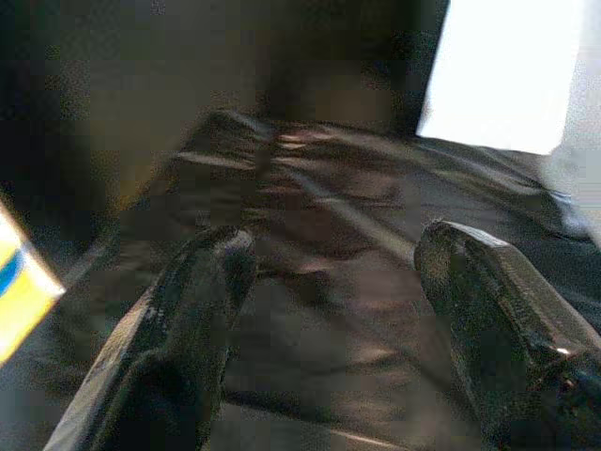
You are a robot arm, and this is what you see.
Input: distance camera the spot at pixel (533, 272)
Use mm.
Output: Roughly 71 mm.
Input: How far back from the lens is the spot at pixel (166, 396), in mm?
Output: Roughly 62 mm.
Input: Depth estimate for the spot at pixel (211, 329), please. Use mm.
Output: Roughly 75 mm.
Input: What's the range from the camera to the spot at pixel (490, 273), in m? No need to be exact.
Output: Roughly 0.07 m.
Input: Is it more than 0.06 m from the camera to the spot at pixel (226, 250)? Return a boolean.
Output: True
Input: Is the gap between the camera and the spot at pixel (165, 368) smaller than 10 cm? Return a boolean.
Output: True
